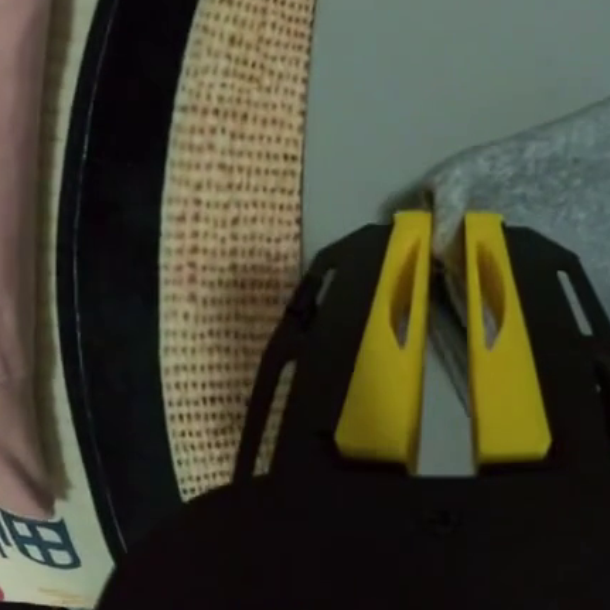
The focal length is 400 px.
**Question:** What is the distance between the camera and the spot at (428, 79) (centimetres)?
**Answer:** It's roughly 27.5 centimetres from the lens.

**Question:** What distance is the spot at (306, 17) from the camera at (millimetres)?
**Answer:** 245 millimetres, roughly.

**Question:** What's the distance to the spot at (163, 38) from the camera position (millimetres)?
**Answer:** It's 225 millimetres away.

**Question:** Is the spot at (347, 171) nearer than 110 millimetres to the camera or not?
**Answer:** no

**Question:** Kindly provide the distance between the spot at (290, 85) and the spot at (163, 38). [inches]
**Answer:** Approximately 3.7 inches.

